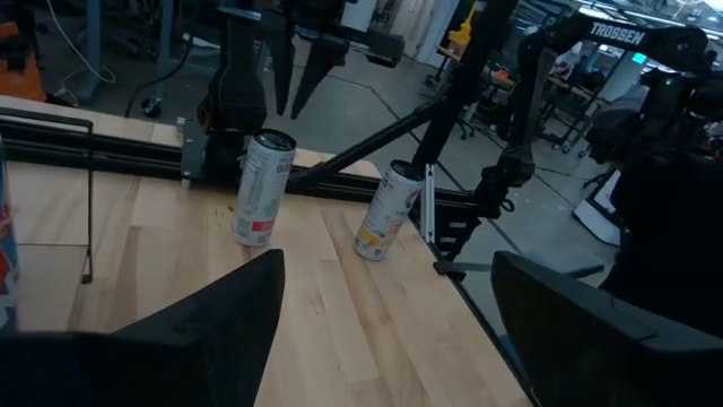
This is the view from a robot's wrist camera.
Question: What's the overall length of the can at <400, 184>? Answer in mm. Answer in JSON.
Answer: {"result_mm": 161}

Question: Set the gripper width for the can at <400, 184>: how wide is it? Answer in mm. Answer in JSON.
Answer: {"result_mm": 55}

